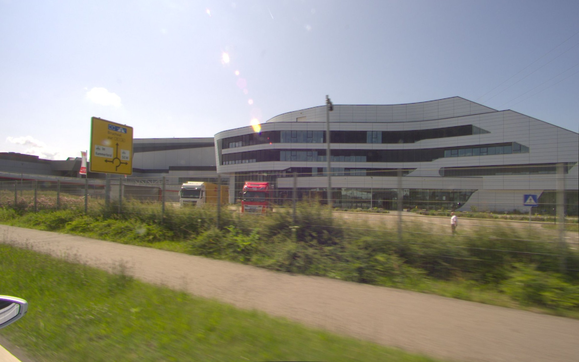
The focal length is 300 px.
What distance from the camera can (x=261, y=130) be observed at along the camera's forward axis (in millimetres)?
69625

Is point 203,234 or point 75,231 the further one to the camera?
point 75,231

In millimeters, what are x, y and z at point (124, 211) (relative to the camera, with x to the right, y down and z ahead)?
(-6217, 901, 11164)

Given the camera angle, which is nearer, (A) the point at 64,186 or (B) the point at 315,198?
(B) the point at 315,198

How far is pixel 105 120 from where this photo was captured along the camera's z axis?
13.3 meters

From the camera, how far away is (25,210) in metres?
15.4

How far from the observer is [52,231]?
11027mm

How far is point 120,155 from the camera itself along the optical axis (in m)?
14.0

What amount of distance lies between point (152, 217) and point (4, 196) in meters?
13.7

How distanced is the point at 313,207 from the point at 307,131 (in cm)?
6166

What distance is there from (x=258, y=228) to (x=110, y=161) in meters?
9.68

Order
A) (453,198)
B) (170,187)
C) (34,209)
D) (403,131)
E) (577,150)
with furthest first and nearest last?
1. (403,131)
2. (577,150)
3. (34,209)
4. (170,187)
5. (453,198)

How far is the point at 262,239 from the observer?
728cm

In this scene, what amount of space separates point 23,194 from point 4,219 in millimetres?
1800

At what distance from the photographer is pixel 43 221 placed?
12.7 metres

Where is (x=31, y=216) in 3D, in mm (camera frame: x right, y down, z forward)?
(-11636, 1289, 13327)

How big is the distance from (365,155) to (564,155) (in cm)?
3384

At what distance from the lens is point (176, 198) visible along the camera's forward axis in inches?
375

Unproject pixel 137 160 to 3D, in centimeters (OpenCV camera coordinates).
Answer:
(-753, -122, 1459)

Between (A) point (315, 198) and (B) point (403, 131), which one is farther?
(B) point (403, 131)

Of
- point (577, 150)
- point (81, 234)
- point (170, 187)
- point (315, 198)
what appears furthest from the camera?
point (577, 150)

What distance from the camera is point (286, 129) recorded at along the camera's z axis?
67515 mm

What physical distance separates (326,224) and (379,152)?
62944mm
